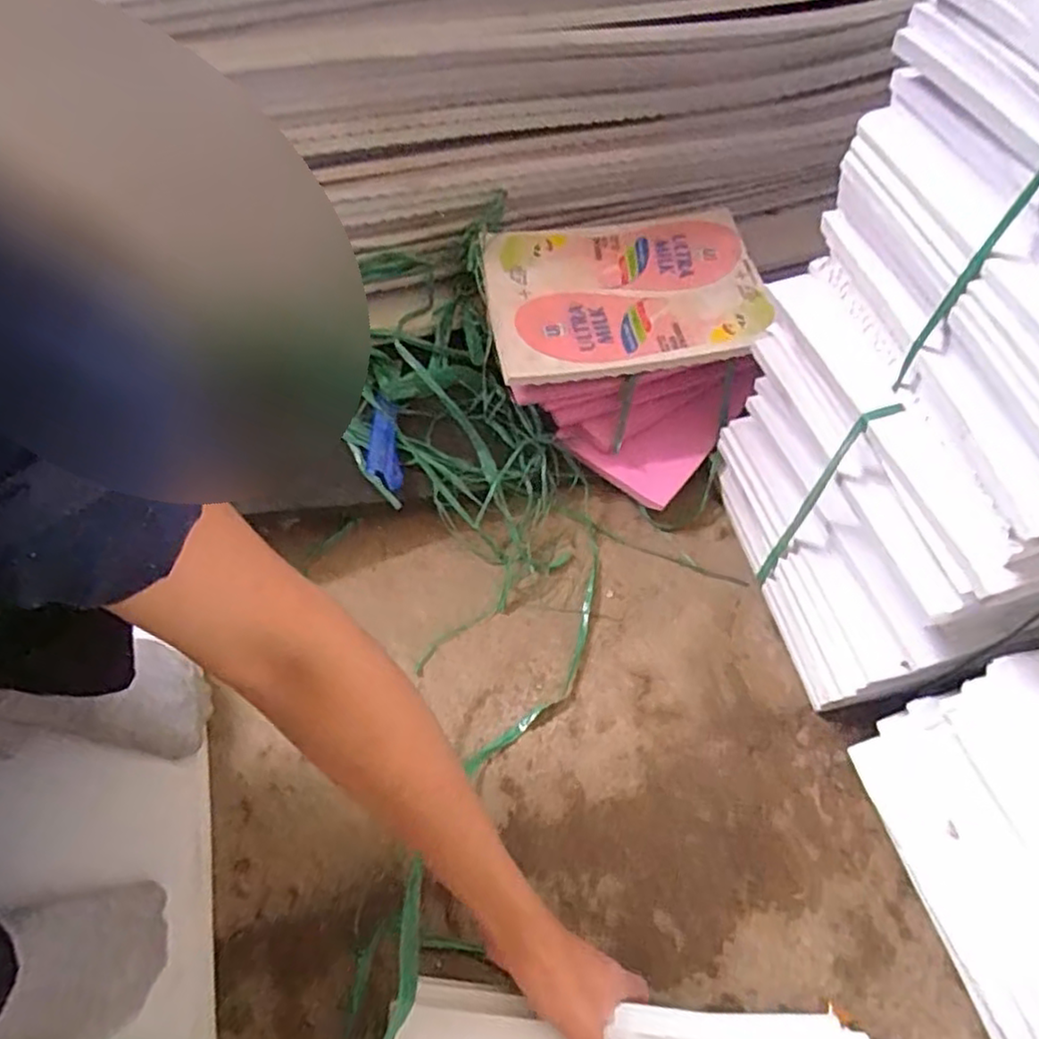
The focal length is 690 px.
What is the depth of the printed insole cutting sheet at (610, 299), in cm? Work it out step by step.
Edge pixels: (488, 319), (765, 286)
True span ≈ 27.6 cm
Span in the image = √((765 - 488)² + (319 - 286)²) = 279 px
Depth = focal length × true span / span in the image = 690 × 27.6 / 279 = 68.3 cm
